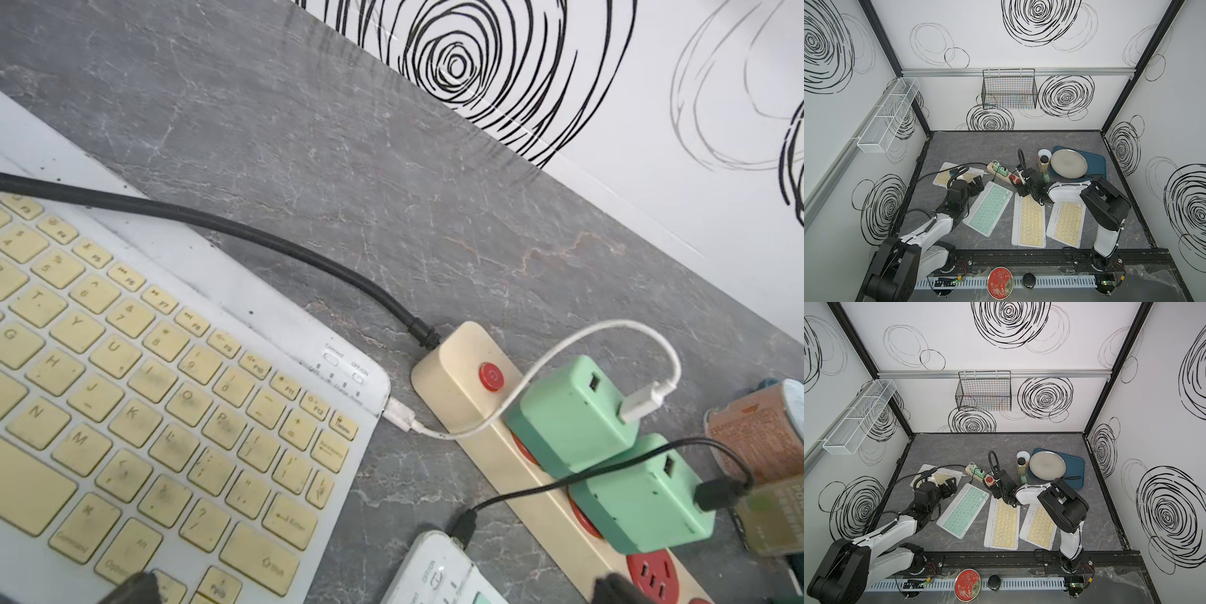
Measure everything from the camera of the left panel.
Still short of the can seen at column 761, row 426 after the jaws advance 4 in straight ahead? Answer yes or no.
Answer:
yes
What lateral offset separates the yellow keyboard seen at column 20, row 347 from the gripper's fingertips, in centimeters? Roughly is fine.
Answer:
13 cm to the left, roughly.
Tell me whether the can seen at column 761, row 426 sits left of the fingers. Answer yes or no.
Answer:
no
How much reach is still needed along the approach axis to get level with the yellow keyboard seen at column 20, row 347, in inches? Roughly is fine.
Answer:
Roughly 3 in.
